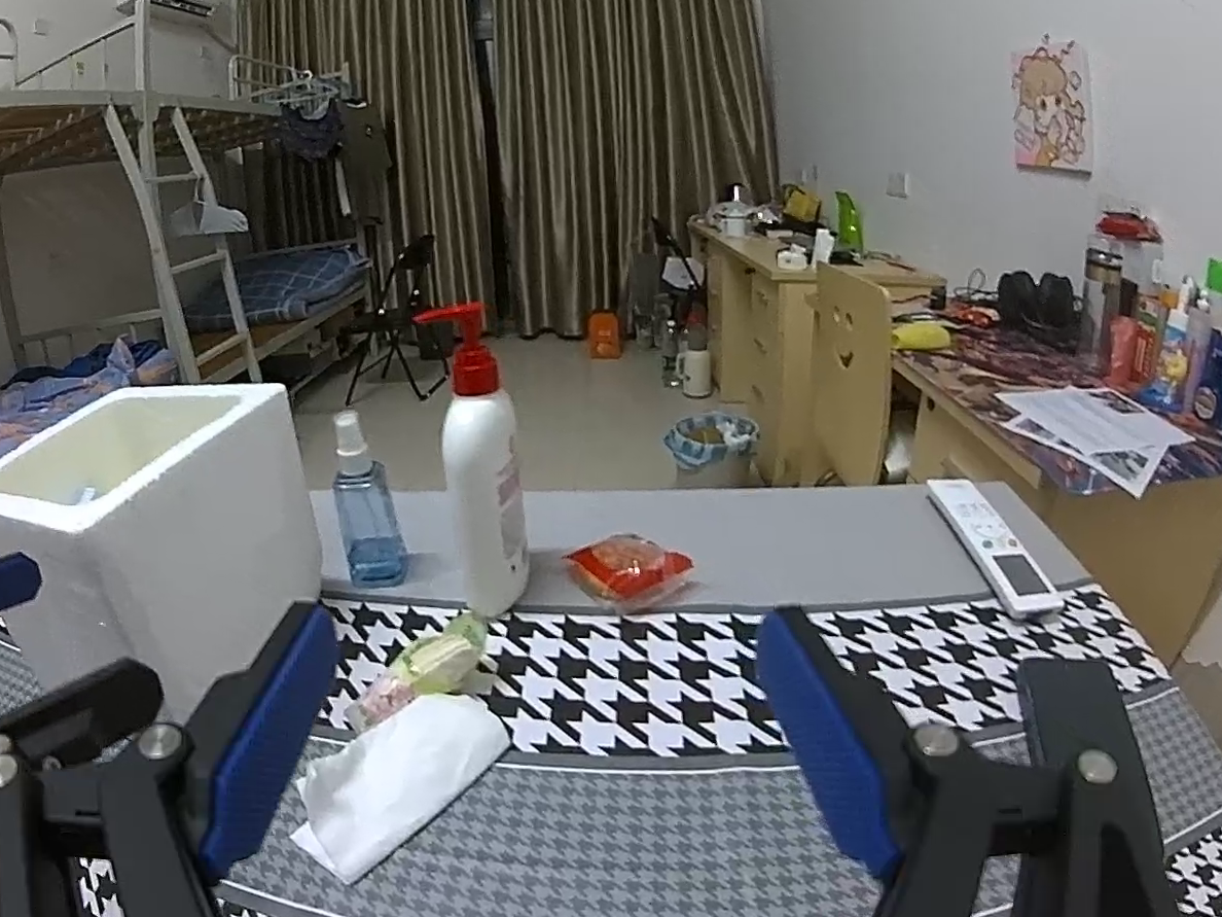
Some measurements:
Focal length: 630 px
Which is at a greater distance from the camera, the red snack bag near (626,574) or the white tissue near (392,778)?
red snack bag

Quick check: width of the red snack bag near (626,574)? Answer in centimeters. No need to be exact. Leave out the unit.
7

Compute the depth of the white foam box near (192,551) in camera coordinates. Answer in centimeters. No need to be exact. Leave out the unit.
28

